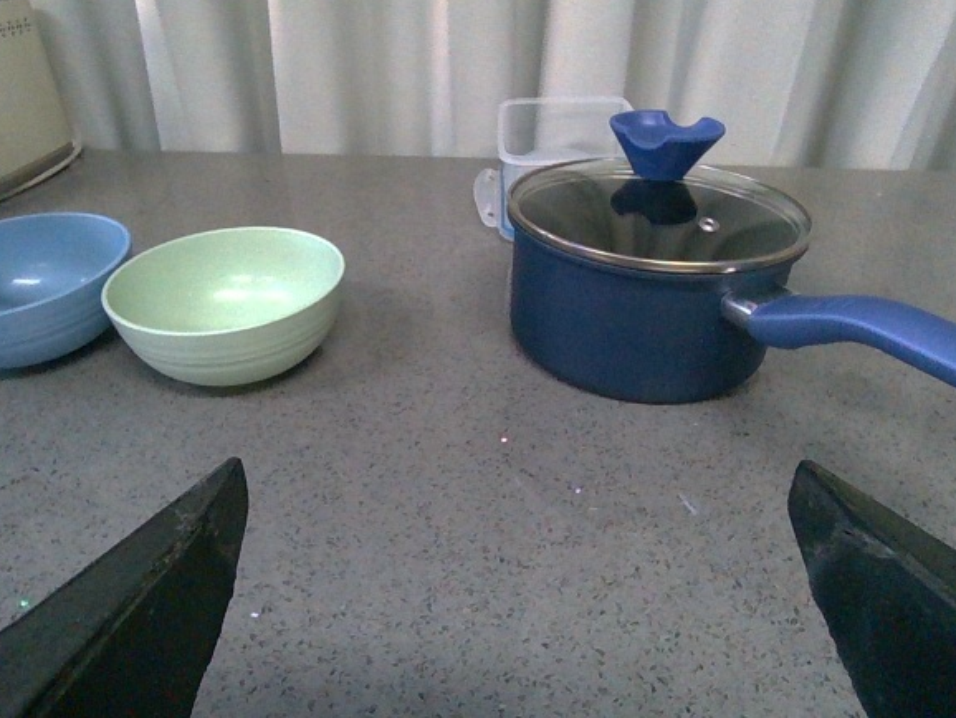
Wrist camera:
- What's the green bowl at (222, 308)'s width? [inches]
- About 5.0 inches.
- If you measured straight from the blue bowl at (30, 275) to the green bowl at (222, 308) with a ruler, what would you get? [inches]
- About 5.8 inches.
